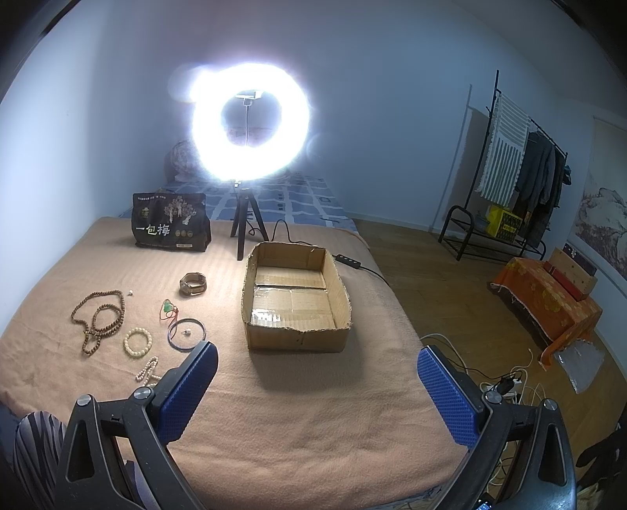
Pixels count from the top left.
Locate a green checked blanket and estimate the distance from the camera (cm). not in frame
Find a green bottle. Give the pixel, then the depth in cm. green bottle not visible
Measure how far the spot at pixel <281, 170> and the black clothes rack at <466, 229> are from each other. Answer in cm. 144.8cm
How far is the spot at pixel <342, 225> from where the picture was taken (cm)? 93.0cm
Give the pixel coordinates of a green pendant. <168, 306>
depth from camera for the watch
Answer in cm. 47.2cm
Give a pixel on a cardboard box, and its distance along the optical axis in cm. <296, 333>, 34.3cm
